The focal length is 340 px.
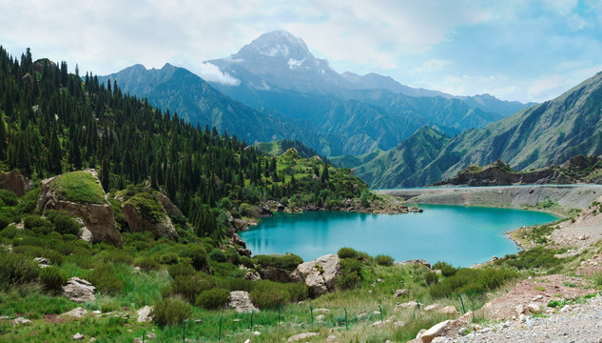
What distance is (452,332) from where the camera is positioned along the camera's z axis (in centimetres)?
965

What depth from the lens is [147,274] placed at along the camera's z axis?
19.8 m

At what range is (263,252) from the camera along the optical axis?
6731 centimetres

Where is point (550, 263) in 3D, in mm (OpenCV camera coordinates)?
(27242, 10034, 37375)

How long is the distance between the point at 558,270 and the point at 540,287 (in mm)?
24000

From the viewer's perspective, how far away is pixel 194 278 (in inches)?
724

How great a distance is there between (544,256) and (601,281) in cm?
3283

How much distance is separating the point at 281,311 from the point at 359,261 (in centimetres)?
1267

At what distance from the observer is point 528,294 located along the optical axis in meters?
12.0

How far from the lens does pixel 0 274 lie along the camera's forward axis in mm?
12984

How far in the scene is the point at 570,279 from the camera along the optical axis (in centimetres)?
1467

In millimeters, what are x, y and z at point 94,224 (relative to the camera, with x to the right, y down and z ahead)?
(-15979, 4087, 26469)

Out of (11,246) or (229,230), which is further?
(229,230)

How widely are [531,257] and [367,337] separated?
4399cm

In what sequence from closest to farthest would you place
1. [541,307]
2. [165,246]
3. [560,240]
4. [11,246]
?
[541,307], [11,246], [165,246], [560,240]

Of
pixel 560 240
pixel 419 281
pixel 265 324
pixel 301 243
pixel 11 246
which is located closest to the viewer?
pixel 265 324

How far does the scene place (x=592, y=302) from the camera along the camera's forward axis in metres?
10.7

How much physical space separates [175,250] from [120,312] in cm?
1579

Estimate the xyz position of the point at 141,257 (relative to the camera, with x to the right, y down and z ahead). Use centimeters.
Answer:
(-1073, 578, 2295)

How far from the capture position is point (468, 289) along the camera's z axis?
17.4 meters

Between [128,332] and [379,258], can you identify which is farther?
[379,258]

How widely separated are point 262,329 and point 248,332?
891 mm

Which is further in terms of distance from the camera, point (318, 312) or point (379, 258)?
point (379, 258)
